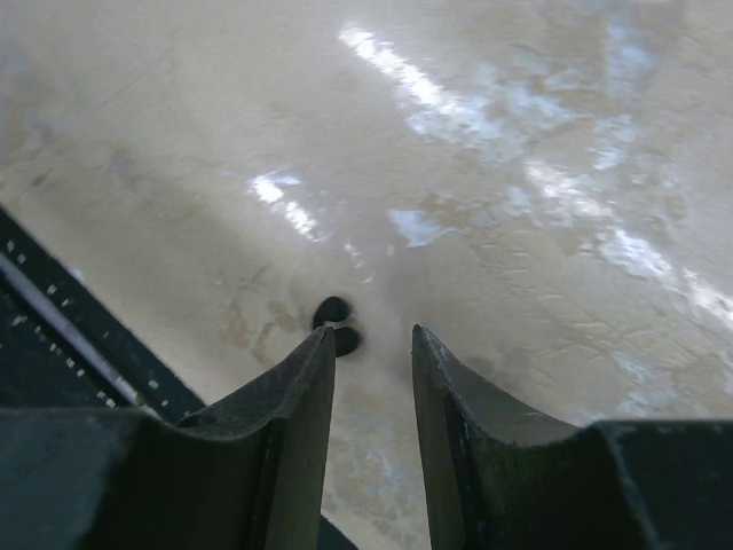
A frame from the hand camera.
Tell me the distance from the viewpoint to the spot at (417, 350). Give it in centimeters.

Around 13.2 centimeters

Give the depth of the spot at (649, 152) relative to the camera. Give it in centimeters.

Around 16.8 centimeters

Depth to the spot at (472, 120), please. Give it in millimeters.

Around 185 millimeters

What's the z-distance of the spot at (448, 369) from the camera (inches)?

Around 4.0 inches

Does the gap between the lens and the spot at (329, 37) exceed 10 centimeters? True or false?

True

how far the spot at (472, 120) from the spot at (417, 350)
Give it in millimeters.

Around 105 millimeters

